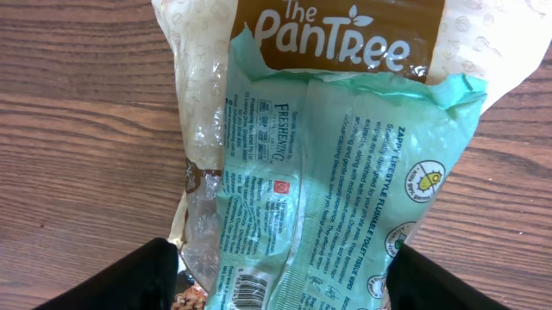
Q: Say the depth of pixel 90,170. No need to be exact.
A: 17 cm
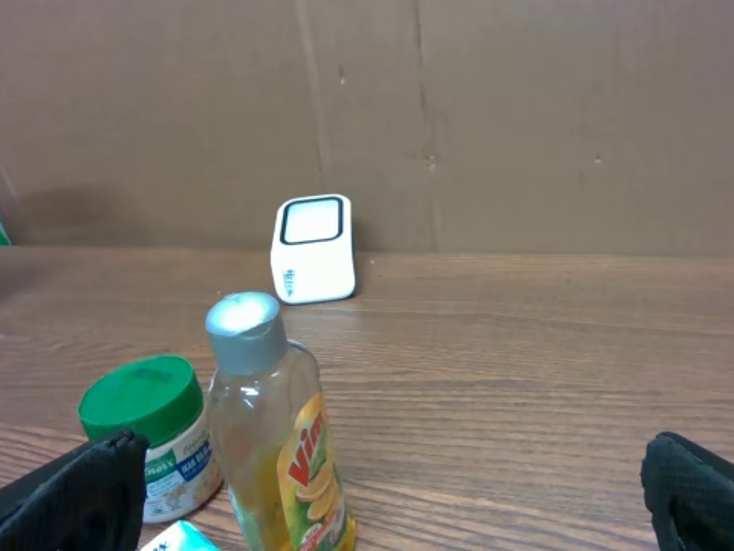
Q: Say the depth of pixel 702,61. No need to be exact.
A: 46 cm
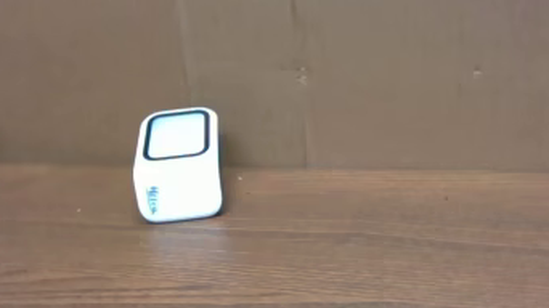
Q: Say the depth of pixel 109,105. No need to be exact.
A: 72 cm
